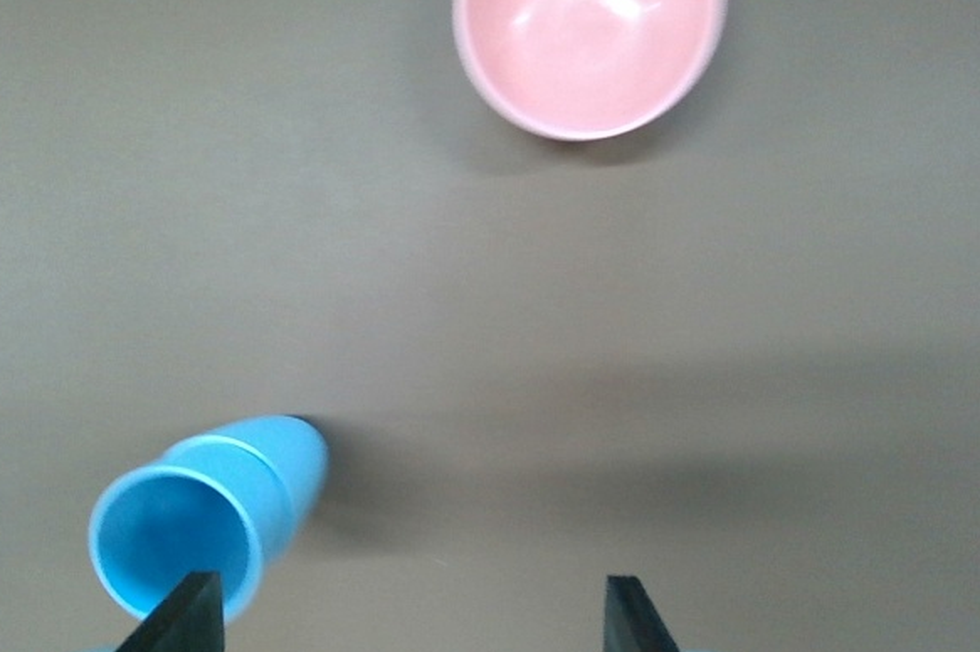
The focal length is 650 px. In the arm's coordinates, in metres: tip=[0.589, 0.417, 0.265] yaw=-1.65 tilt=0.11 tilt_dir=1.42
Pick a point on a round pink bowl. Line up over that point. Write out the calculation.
Round pink bowl: at (584, 42)
Where the gripper would land: (488, 403)
Offset right in the picture ≈ 0.058 m
Offset up in the picture ≈ 0.217 m
Picture right, in the arm's axes = (cos(yaw), sin(yaw)) = (cos(-1.65), sin(-1.65)) = (-0.079, -0.997)
Picture up, in the arm's axes = (-sin(yaw), cos(yaw)) = (0.997, -0.079)
Move = offset right × picture right + offset up × picture up = 0.058 × (-0.079, -0.997) + 0.217 × (0.997, -0.079) = (0.212, -0.075) m
New position = tip + move = (0.589, 0.417) + (0.212, -0.075) = (0.801, 0.342) m
Distance to move = √(0.212² + (-0.075)²) = 0.225 m
Lined up to begin with (within 0.02 m)? 0.225 ≥ 0.02, so no
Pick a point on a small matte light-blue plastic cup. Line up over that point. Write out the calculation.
Small matte light-blue plastic cup: at (259, 494)
Where the gripper would land: (488, 403)
Offset right in the picture ≈ -0.099 m
Offset up in the picture ≈ -0.020 m
Picture right, in the arm's axes = (cos(yaw), sin(yaw)) = (cos(-1.65), sin(-1.65)) = (-0.079, -0.997)
Picture up, in the arm's axes = (-sin(yaw), cos(yaw)) = (0.997, -0.079)
Move = offset right × picture right + offset up × picture up = -0.099 × (-0.079, -0.997) + (-0.020) × (0.997, -0.079) = (-0.012, 0.100) m
New position = tip + move = (0.589, 0.417) + (-0.012, 0.100) = (0.577, 0.517) m
Distance to move = √((-0.012)² + 0.100²) = 0.101 m
Lined up to begin with (within 0.02 m)? 0.101 ≥ 0.02, so no
